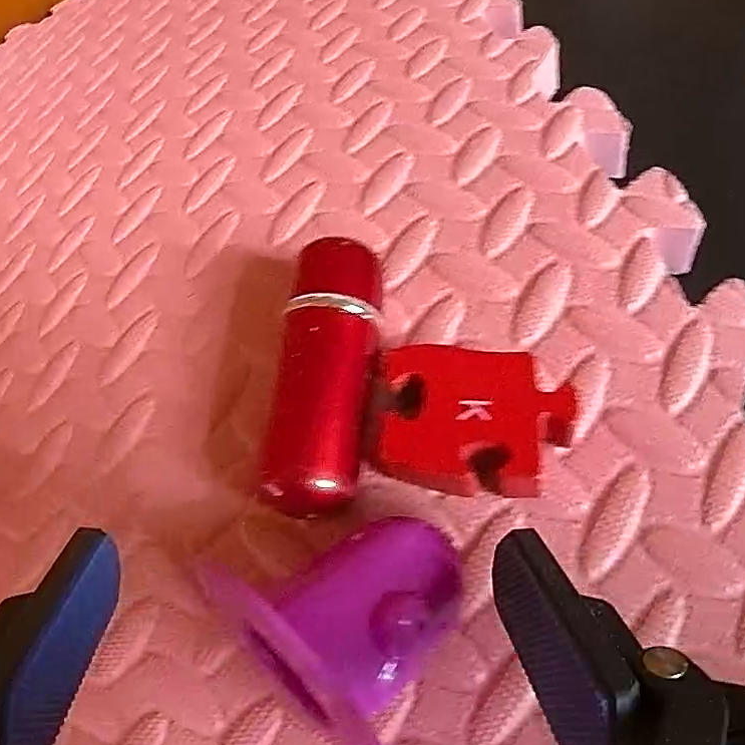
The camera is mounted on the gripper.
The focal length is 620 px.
As for the pink foam mat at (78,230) and the red cylinder, the farther away is the pink foam mat.
A gripper closing on the red cylinder needs an opening of about 23mm.
